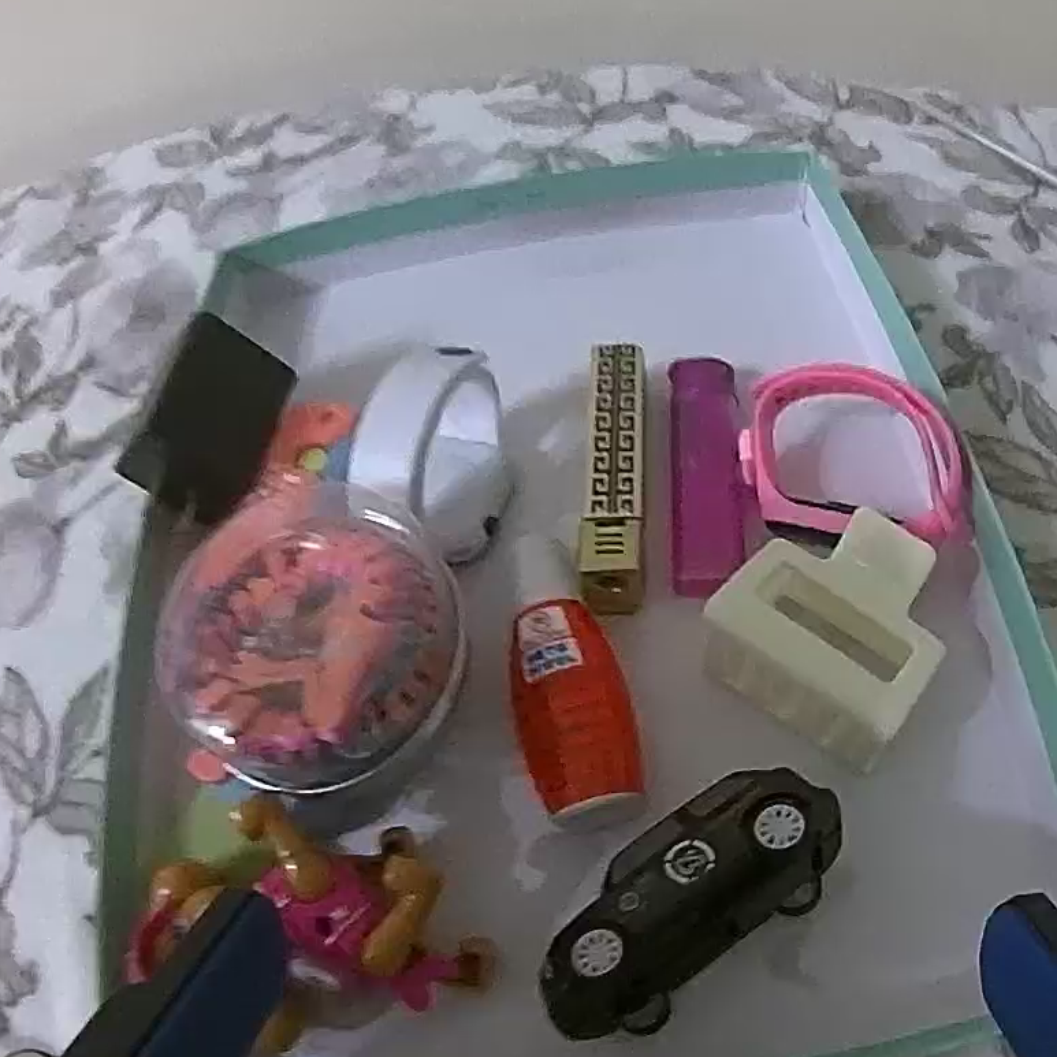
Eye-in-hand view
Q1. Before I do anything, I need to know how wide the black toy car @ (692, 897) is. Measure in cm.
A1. 3.0 centimeters

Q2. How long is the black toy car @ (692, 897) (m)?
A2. 0.072 meters

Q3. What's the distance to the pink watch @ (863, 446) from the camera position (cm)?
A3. 24.1 centimeters

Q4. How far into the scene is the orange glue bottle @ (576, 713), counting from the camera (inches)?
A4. 7.4 inches

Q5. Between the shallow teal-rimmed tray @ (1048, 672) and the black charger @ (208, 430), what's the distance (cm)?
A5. 22.8 centimeters

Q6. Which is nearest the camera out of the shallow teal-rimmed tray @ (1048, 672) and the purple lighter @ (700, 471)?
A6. the shallow teal-rimmed tray

